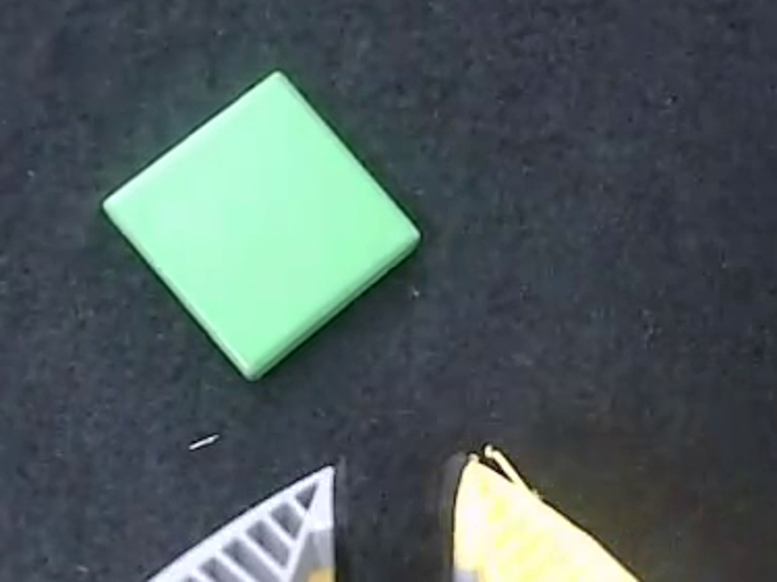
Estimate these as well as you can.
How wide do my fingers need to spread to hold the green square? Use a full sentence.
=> The physical width of the green square comes out to 3.4 centimeters.
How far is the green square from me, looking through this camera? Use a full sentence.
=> The estimated depth of the green square from the camera is 13.9 centimeters.
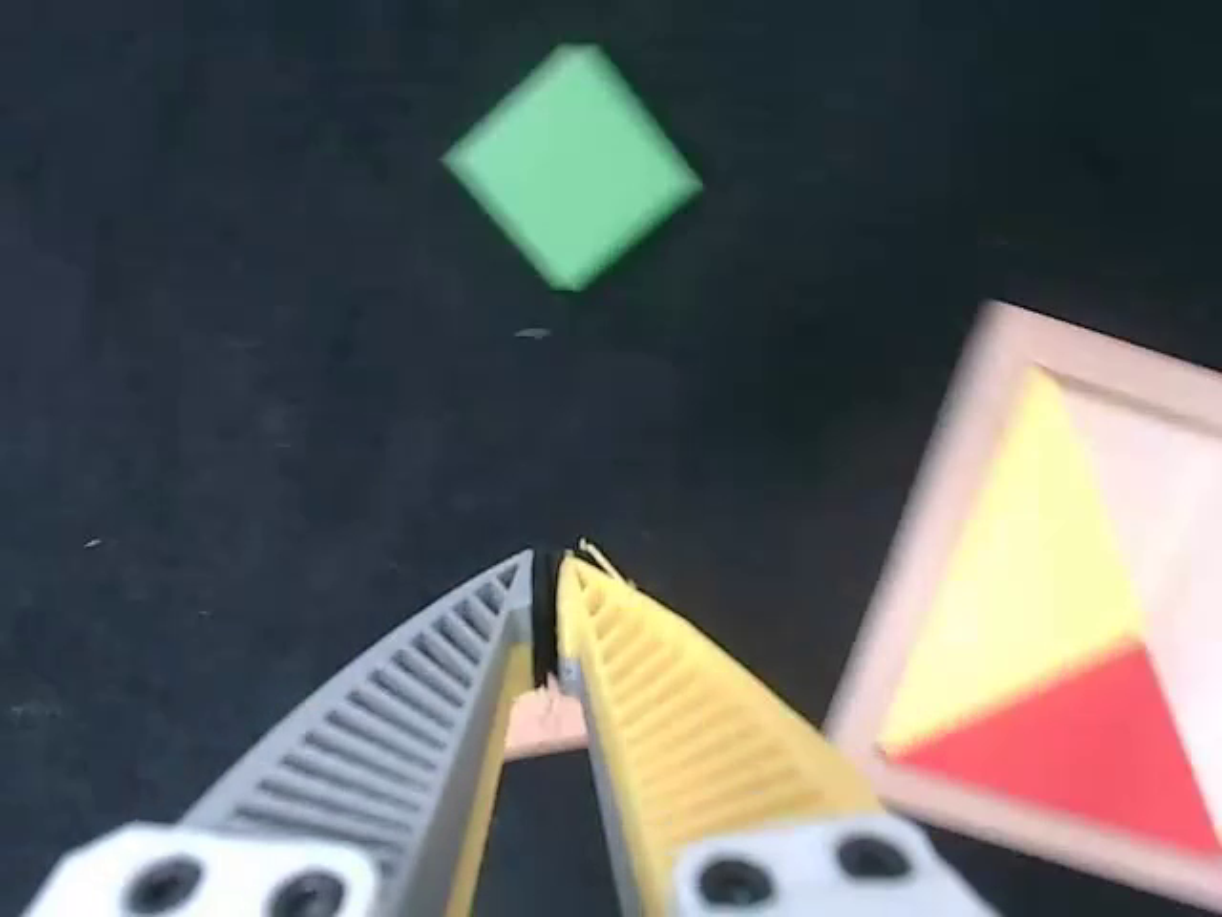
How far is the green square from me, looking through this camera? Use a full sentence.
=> The estimated depth of the green square from the camera is 17.4 centimeters.
